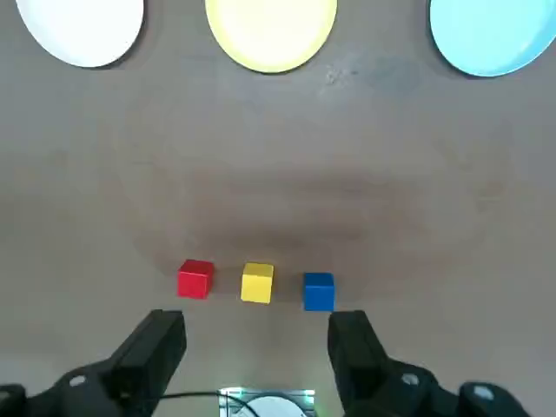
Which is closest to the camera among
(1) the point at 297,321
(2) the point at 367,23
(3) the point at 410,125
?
(2) the point at 367,23

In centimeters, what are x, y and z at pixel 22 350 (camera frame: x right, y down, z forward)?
(-52.4, 28.1, 67.6)

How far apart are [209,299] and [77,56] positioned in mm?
453

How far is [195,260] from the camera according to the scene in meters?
0.604

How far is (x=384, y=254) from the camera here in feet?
1.925

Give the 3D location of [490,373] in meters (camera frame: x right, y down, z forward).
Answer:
(0.408, 0.315, 0.648)

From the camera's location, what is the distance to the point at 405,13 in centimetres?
48.0

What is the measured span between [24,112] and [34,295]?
34.2cm

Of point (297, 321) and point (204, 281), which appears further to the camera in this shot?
point (297, 321)

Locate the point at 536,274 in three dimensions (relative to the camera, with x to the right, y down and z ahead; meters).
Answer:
(0.450, 0.111, 0.586)

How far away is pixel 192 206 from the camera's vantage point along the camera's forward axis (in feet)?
1.887

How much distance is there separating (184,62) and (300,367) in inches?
23.04

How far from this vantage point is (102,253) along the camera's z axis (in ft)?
1.992

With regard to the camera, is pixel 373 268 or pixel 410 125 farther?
pixel 373 268

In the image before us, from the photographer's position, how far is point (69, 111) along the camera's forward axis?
1.762ft

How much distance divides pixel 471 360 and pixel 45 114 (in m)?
0.876

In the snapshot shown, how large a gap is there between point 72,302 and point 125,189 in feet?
0.856

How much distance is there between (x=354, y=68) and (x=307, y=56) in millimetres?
75

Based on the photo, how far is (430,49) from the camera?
1.612 feet

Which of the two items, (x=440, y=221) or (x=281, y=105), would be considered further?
(x=440, y=221)

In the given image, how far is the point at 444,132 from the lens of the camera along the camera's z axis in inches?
20.62

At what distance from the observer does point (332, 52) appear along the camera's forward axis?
0.498 metres

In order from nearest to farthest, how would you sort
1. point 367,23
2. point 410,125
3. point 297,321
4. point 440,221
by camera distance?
point 367,23, point 410,125, point 440,221, point 297,321
